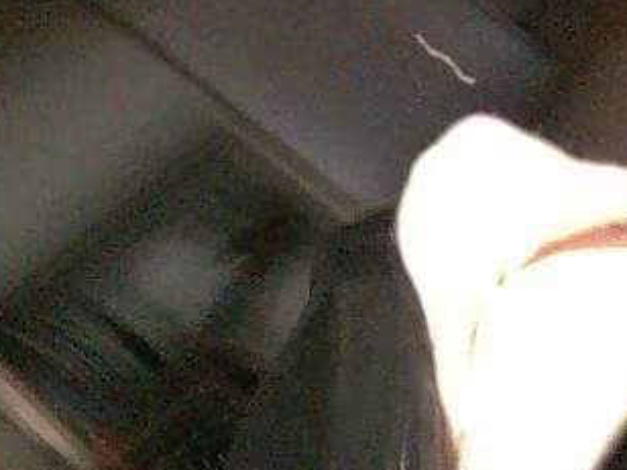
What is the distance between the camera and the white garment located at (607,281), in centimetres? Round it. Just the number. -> 6
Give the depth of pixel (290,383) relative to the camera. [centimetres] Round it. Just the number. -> 6
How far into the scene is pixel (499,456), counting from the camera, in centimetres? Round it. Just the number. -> 7
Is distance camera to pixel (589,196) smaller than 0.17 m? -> Yes.
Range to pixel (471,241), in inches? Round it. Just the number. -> 3
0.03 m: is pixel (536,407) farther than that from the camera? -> Yes.
